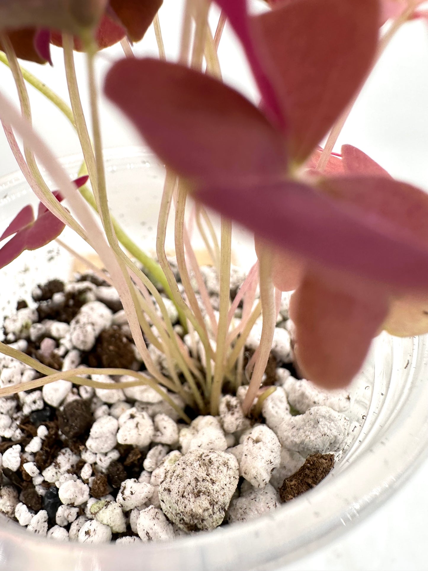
Question: Give me the range from the camera to the green stem near (222, 315). Give it in cm. Roughly is fine. Tell me briefly.
Answer: The green stem near (222, 315) is at a depth of 13 centimeters.

